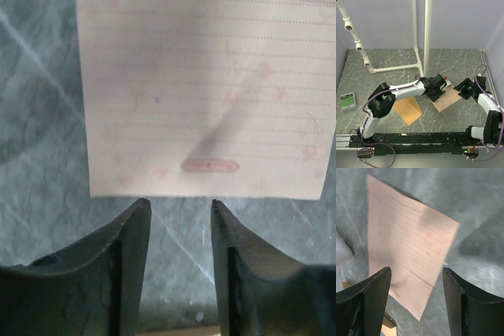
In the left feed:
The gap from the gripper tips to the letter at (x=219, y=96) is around 6 cm.
